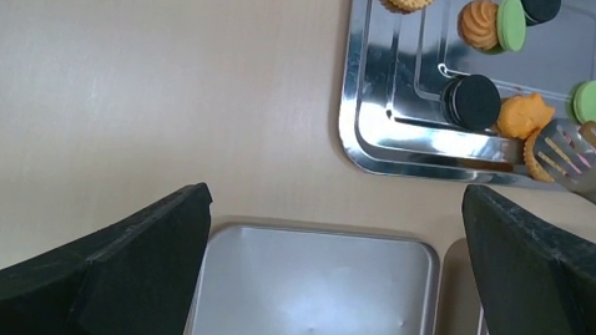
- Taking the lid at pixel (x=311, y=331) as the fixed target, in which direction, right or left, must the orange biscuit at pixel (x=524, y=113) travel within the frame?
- Left.
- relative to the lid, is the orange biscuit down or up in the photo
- Up.
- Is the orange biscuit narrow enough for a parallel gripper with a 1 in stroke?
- Nope.
